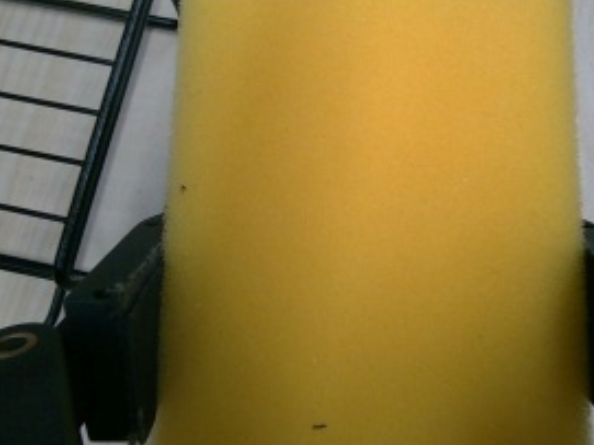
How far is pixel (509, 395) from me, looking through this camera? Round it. About 7 centimeters from the camera.
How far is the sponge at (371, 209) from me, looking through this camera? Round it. About 7 centimeters from the camera.
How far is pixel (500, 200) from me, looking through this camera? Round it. About 7 centimeters from the camera.
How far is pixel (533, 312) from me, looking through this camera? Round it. About 7 centimeters from the camera.
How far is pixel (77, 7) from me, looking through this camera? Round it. About 20 centimeters from the camera.
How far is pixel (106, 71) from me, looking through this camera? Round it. About 19 centimeters from the camera.
